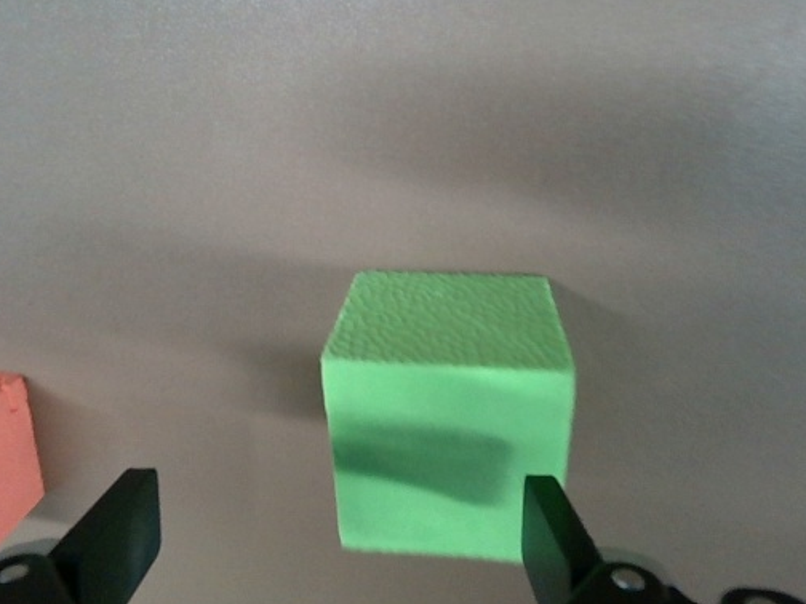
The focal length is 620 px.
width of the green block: 6.0 centimeters
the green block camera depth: 14.8 centimeters
